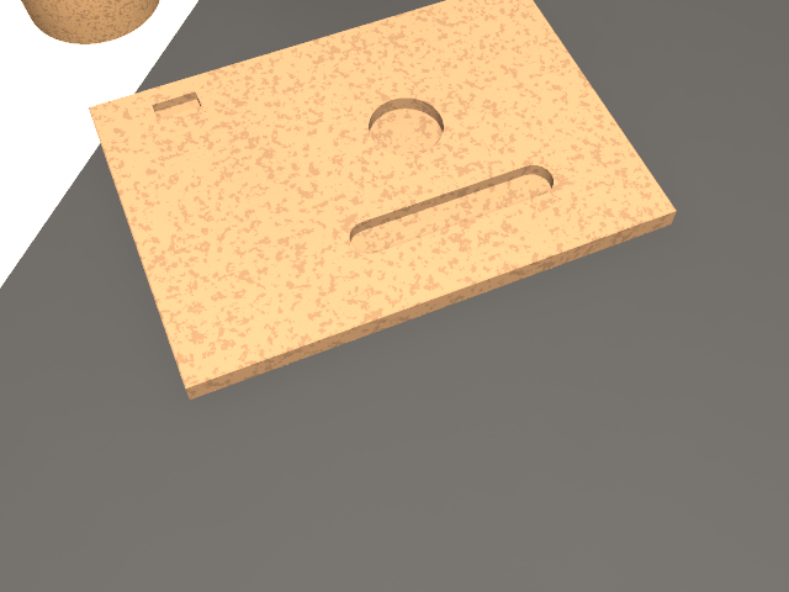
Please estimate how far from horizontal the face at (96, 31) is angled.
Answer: 85 degrees
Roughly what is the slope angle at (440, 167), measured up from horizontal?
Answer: 0 degrees
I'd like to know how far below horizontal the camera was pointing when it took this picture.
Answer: 59 degrees
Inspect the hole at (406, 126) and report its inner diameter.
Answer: 0.03 m
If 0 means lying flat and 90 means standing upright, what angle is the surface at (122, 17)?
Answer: 85 degrees
